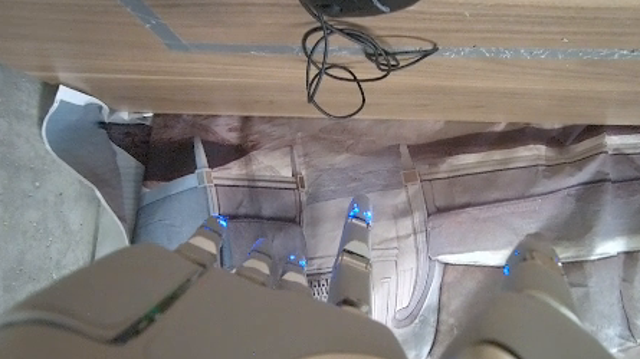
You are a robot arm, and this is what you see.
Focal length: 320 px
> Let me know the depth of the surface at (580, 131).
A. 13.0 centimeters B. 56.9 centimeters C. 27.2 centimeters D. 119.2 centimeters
B
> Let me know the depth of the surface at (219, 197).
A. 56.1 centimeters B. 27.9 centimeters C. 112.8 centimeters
A
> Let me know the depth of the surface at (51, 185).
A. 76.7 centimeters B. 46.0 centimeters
B
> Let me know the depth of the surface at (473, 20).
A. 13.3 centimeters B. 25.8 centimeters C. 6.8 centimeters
B
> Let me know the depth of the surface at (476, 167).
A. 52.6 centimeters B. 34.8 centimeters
A
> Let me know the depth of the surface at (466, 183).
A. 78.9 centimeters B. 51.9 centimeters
B
